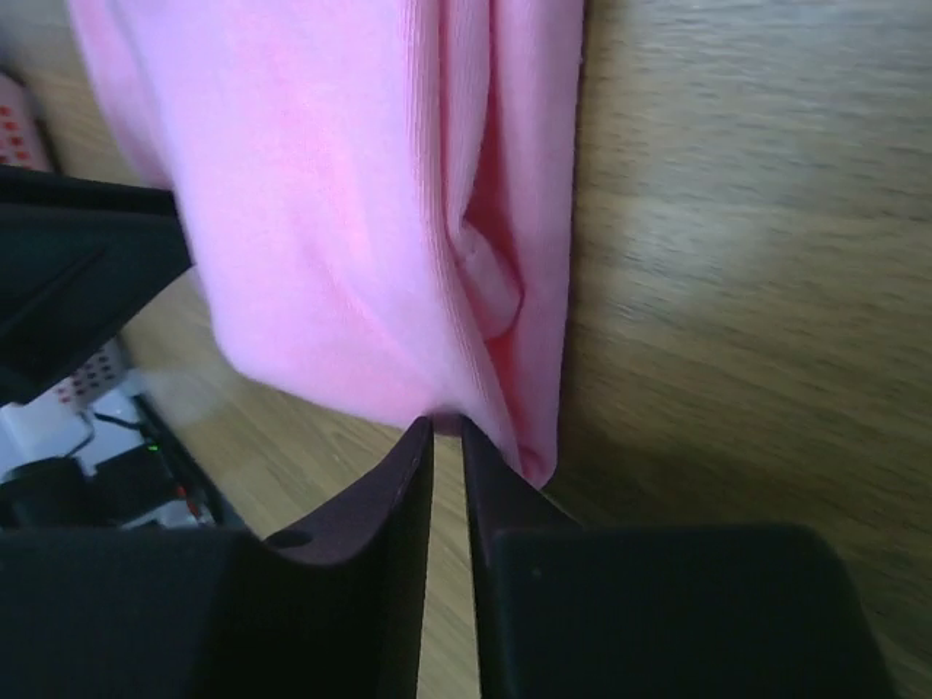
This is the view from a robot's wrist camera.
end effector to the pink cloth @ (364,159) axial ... 15 mm
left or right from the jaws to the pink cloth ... left
